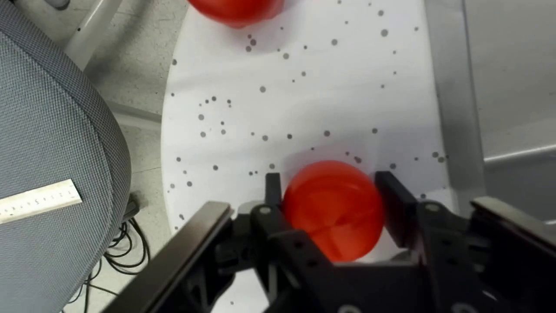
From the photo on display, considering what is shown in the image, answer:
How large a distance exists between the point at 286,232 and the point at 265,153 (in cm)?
8.1

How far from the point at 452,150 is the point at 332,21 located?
0.287 ft

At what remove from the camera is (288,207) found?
142mm

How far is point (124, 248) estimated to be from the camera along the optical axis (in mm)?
903

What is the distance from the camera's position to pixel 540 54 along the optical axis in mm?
200

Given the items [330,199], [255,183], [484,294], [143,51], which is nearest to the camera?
[484,294]

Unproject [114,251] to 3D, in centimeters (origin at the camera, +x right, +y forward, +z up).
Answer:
(-46.5, 91.1, -27.1)

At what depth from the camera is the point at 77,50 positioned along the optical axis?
587 mm

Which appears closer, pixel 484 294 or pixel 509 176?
pixel 484 294

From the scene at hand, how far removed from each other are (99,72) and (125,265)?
0.539 metres

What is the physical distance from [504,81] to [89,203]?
375mm

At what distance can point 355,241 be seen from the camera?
0.138 metres

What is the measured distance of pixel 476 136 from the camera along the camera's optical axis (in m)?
0.154

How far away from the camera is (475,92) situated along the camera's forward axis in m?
0.211

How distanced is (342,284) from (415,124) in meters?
0.112

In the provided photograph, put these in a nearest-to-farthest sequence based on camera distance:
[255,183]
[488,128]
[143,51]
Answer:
[255,183]
[488,128]
[143,51]

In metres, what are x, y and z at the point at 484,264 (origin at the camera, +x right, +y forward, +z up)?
(0.071, 0.109, -0.037)

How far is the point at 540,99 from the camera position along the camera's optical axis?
0.205 m

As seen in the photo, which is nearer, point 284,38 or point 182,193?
point 284,38

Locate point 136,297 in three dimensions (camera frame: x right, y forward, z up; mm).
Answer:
(-33, 75, -33)

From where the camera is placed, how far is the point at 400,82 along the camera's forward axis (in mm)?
157

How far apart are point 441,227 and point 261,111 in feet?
0.336

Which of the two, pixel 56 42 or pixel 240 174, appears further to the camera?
pixel 56 42
